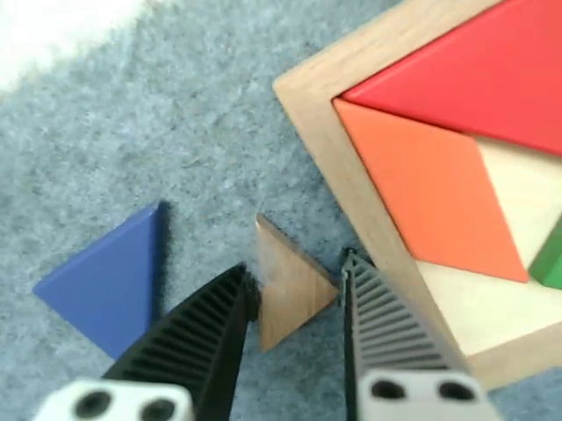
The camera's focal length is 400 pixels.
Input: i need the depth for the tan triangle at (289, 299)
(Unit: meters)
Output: Depth: 0.119 meters.
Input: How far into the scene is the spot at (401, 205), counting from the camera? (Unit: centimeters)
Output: The spot at (401, 205) sits about 9.9 centimeters away.
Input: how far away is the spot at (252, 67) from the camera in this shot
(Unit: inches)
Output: Close to 3.6 inches.
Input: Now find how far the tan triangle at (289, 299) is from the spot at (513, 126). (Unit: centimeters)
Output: Close to 7.4 centimeters.
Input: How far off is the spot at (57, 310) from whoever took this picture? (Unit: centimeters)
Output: Roughly 11.5 centimeters from the viewpoint.
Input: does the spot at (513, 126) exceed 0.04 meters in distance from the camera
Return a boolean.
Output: True
